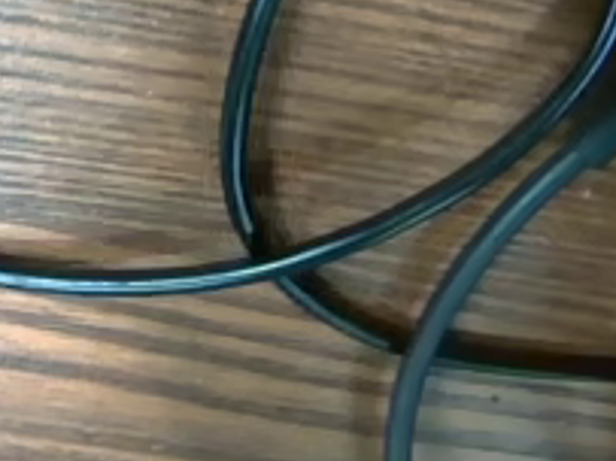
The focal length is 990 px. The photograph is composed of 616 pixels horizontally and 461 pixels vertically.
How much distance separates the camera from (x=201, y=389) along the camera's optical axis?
14.4cm

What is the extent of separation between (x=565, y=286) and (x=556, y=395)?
0.75 inches

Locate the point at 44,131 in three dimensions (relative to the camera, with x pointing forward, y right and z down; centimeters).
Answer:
(12.4, -3.2, -1.2)

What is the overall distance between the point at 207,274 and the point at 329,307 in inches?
0.69

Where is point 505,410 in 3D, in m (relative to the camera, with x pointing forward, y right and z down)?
(0.150, 0.030, 0.027)

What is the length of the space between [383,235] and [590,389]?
0.044 m

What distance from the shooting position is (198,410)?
14.6 cm

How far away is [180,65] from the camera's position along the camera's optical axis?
12.1 centimetres

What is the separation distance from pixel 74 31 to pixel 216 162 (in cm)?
2.4

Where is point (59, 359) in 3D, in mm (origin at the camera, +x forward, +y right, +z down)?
(141, -33, 17)

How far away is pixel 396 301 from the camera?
0.456 feet

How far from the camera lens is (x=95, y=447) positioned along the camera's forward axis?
0.148 meters

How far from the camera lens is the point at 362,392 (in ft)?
0.480

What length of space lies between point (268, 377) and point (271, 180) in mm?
31

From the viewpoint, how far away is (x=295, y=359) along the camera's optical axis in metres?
0.143

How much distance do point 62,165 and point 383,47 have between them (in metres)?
0.043

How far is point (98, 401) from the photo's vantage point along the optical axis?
0.144 meters

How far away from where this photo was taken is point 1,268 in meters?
0.132
